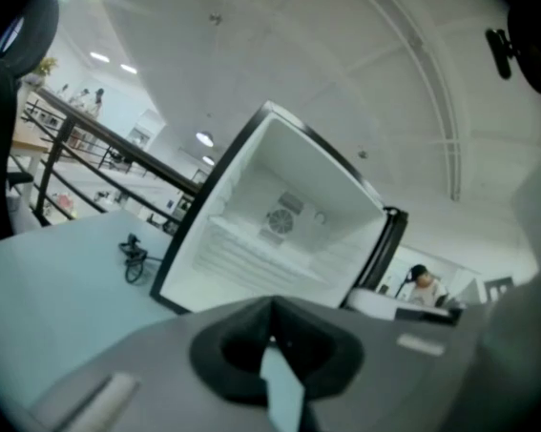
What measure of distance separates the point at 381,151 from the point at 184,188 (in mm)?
2626

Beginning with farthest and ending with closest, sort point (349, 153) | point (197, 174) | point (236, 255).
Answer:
point (197, 174) → point (349, 153) → point (236, 255)

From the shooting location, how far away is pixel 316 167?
32.1cm

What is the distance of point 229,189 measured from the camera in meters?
0.31

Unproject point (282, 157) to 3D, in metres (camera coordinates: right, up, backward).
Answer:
(0.032, 0.150, -0.356)

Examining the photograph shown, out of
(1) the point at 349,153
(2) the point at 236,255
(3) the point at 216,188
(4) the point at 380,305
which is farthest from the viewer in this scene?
(1) the point at 349,153

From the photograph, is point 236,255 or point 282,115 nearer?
point 282,115

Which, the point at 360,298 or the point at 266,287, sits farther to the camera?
the point at 266,287

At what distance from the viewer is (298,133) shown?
257 millimetres

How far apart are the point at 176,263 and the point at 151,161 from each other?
2.337 ft

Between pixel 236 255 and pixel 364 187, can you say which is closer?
pixel 364 187

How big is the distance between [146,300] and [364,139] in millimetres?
2724

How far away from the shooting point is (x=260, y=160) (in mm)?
427

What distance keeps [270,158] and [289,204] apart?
15.9cm

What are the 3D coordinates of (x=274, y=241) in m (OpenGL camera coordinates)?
(0.012, -0.084, -0.462)

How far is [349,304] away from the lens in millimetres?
124

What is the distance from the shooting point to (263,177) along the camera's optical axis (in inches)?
17.71

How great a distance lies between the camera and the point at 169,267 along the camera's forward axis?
214mm

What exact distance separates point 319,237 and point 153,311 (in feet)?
1.70

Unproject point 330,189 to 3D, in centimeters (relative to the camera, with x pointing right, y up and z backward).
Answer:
(15.9, 7.2, -36.5)

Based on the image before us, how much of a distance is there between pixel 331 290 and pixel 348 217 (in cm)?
22.5

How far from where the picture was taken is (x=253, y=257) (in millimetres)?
448

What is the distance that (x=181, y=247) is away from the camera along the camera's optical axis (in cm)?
21.9
